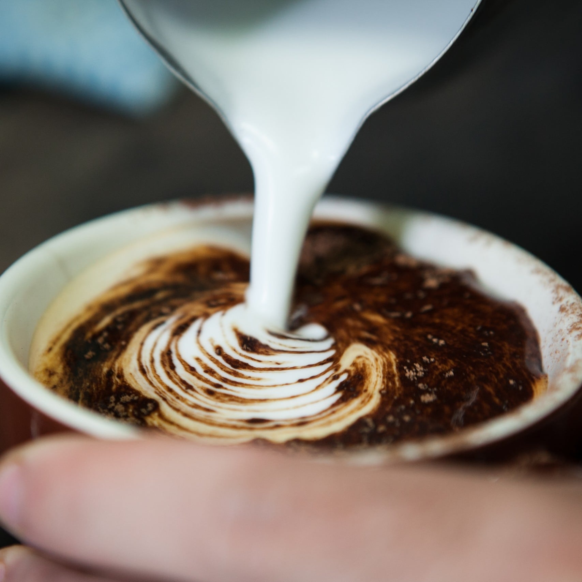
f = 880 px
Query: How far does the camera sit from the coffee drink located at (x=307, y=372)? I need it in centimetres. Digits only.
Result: 13.4
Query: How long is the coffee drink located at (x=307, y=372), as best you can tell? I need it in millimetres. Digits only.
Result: 78
